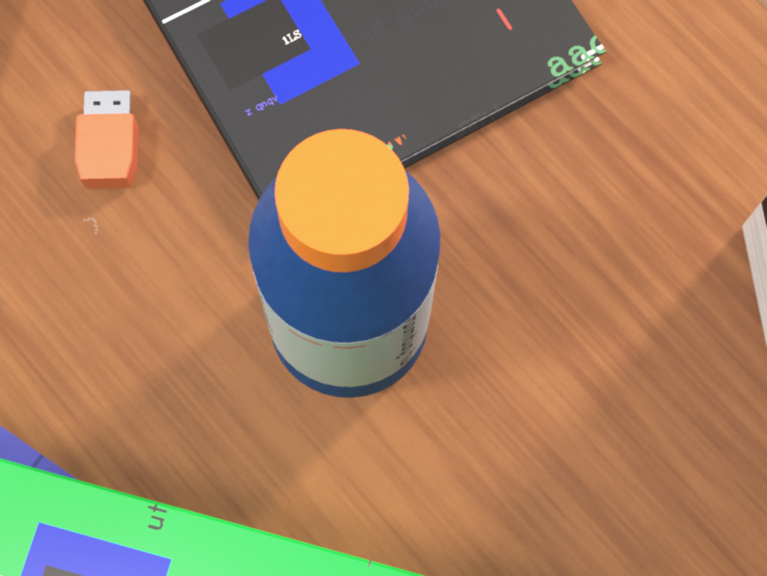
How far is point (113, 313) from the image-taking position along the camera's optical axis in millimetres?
408

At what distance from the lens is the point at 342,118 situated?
41.7cm

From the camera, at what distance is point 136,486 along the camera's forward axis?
393mm

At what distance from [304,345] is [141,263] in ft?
0.276

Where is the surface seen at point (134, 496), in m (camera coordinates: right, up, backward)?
(-0.062, -0.052, -0.336)

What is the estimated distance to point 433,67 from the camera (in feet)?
1.386

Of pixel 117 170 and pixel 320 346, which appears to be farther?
pixel 117 170

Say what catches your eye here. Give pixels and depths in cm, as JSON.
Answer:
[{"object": "bottle", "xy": [345, 263], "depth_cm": 30.7}]

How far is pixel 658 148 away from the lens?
425 mm

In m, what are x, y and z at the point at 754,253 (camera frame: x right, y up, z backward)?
(0.111, 0.010, -0.408)

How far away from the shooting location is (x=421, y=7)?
0.429m

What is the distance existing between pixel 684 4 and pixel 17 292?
0.754ft

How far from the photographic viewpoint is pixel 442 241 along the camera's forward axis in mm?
416

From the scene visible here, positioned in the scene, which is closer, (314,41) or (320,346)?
(320,346)

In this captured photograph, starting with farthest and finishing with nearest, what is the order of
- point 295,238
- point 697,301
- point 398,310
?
point 697,301, point 398,310, point 295,238

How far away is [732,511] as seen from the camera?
39.3 centimetres

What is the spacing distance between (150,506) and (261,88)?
5.69 inches

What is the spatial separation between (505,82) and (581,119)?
28 millimetres
